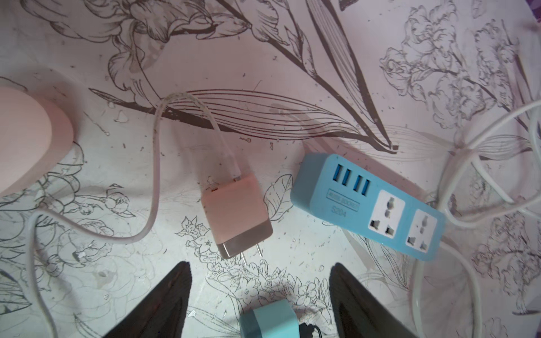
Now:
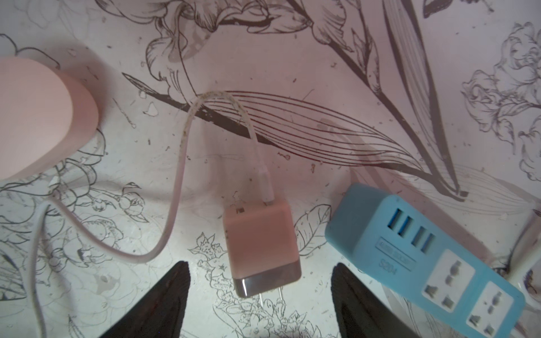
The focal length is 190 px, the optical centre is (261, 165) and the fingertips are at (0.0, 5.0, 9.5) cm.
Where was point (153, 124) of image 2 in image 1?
[125, 129]
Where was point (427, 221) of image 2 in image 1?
[363, 170]
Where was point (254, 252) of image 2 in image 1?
[231, 219]
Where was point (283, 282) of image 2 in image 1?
[260, 238]
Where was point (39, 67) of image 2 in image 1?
[11, 92]
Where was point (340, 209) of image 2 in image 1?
[299, 176]
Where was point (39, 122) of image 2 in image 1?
[21, 141]
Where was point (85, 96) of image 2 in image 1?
[59, 113]
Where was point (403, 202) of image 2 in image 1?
[341, 158]
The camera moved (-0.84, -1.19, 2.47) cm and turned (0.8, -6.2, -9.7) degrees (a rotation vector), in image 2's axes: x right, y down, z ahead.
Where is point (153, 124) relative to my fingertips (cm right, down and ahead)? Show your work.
In image 1: (125, 129)
Lens distortion: small
Corrected for the turn = (125, 129) rotated by (-0.8, 6.2, 9.7) degrees = (161, 115)
Parallax in y = 115 - 124 = -9 px, too small to triangulate
Depth by eye: about 11.4 cm
Right of the camera: about -6.5 cm
Down from the camera: about -2.3 cm
From the fingertips = (right, down, depth) - fingertips = (-6.5, -2.3, 11.4) - (0.0, 5.0, 9.5) = (-6.5, -7.3, 1.9) cm
Would the fingertips close on that exact spot? no
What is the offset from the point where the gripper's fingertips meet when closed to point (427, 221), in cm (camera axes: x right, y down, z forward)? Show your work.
In image 1: (363, 170)
Lens distortion: small
Corrected for the turn = (363, 170) rotated by (-0.8, 6.2, 9.7) degrees = (389, 193)
Parallax in x = 389 - 427 = -38 px
Pixels from centre = 389 - 261 = 128 px
Depth = (focal length * move right - pixels from centre * move ahead) / parallax = (190 * (-0.84) - 128 * 2.47) / (-38) = (-159.6 - 316.16) / (-38) = -475.76 / (-38) = 12.5 cm
Right of the camera: about 10.9 cm
Down from the camera: about 3.5 cm
From the fingertips = (right, down, depth) - fingertips = (10.9, 3.5, 12.5) - (0.0, 5.0, 9.5) = (10.9, -1.5, 3.0) cm
Would the fingertips close on that exact spot? no
